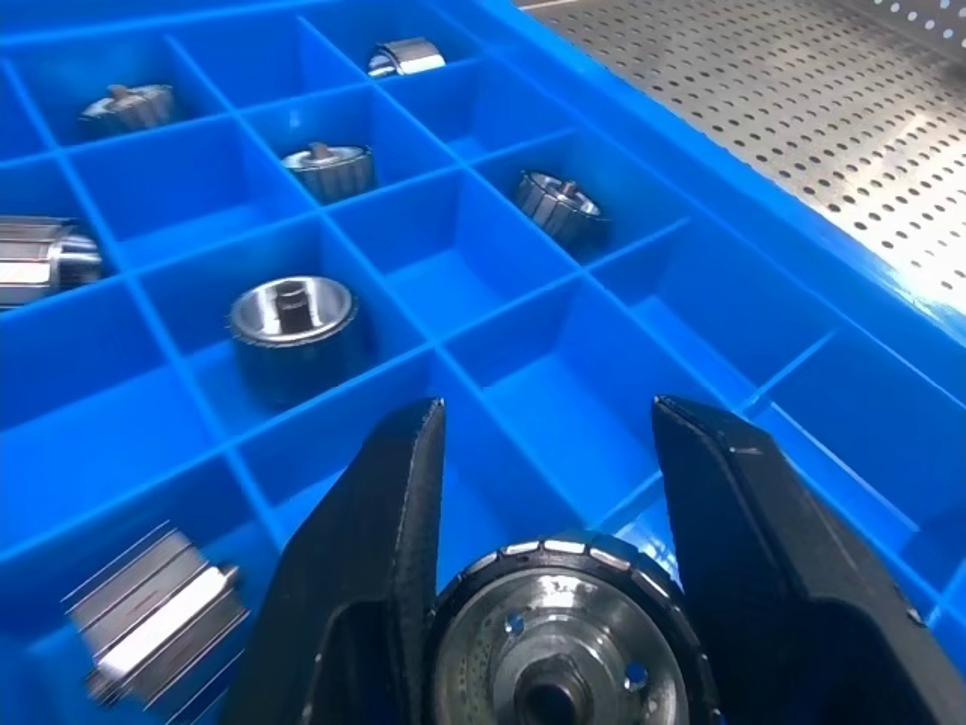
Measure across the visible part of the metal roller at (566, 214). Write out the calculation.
Real size ≈ 3.7 cm
Edges: (524, 172), (599, 247)
Size in the image = sqrt((599 - 524)^2 + (247 - 172)^2) = 106 px
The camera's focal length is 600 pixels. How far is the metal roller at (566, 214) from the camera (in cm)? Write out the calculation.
Distance from the camera = focal length * real size / size in the image = 600 * 3.7 / 106 = 20.9 cm
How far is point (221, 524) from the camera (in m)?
0.135
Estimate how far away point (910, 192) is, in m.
0.329
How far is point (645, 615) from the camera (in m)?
0.075
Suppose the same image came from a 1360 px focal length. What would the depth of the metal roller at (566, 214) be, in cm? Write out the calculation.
Distance from the camera = focal length * real size / size in the image = 1360 * 3.7 / 106 = 47.5 cm
